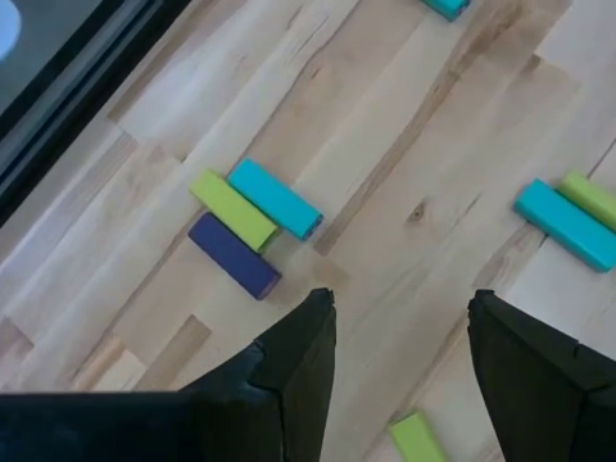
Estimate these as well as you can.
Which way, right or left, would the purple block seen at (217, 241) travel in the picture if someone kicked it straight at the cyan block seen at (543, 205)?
right
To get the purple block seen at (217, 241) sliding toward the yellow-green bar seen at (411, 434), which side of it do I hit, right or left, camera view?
left
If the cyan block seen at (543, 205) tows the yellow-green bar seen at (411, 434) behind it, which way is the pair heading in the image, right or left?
right
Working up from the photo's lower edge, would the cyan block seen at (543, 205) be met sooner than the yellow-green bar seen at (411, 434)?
no
